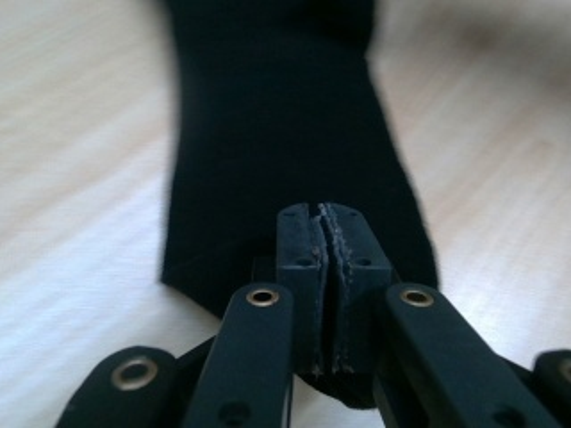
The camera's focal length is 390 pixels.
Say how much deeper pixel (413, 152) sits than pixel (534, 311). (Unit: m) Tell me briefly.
That's about 0.024 meters.
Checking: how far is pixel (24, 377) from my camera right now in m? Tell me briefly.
The depth is 0.105 meters.
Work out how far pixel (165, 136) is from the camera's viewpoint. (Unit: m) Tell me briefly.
Close to 0.146 meters.
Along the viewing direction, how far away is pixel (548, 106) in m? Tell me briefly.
0.182 meters.
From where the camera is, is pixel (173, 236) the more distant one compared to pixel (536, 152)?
no
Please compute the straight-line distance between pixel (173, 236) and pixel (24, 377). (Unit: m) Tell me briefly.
Best guess: 0.056 meters.
